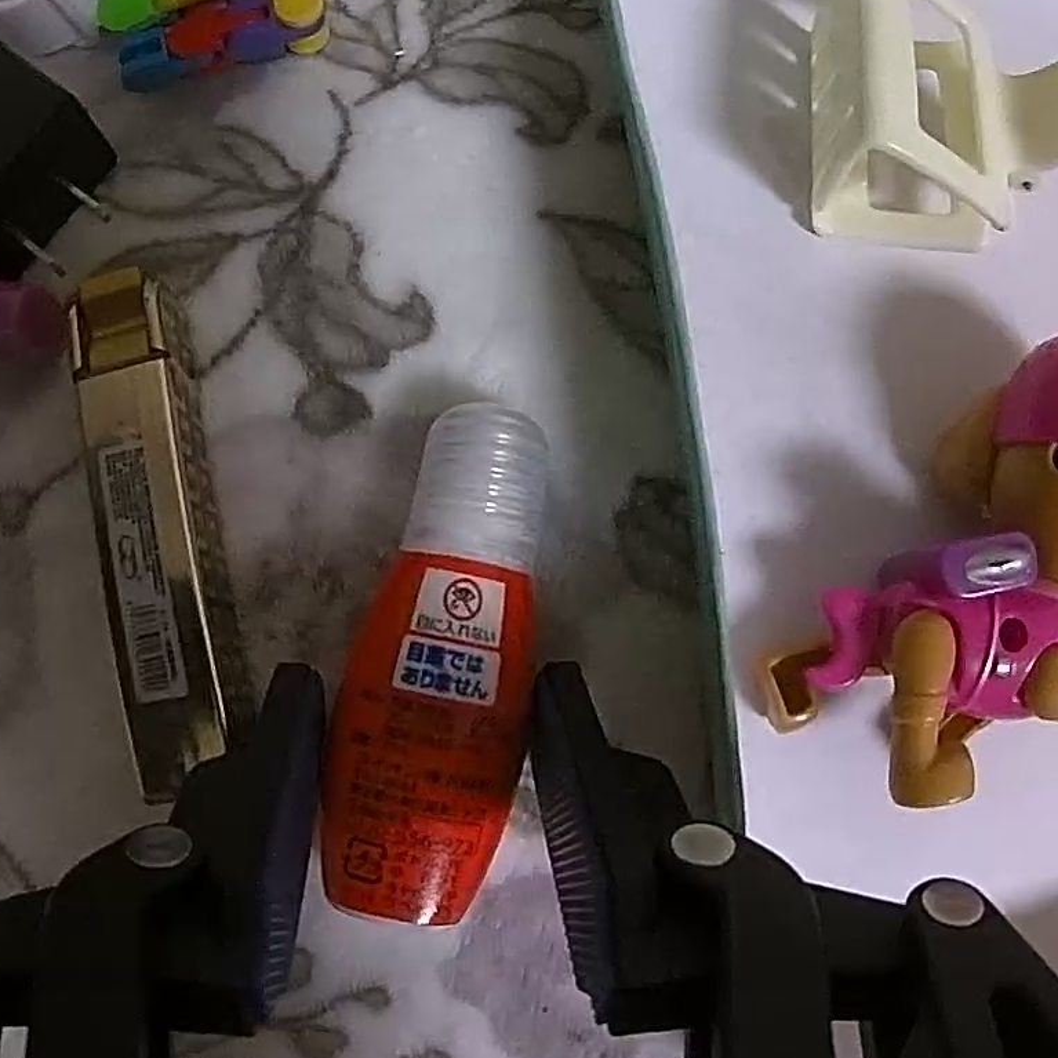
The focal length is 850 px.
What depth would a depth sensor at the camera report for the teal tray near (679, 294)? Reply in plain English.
106 millimetres or so.
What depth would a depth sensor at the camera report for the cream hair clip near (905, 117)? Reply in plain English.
107 millimetres or so.
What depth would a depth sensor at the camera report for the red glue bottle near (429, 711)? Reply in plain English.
108 millimetres or so.
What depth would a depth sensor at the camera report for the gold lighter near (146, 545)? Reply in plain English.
116 millimetres or so.
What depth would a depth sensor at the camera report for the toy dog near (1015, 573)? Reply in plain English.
92 millimetres or so.
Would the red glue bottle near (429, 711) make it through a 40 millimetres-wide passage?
yes
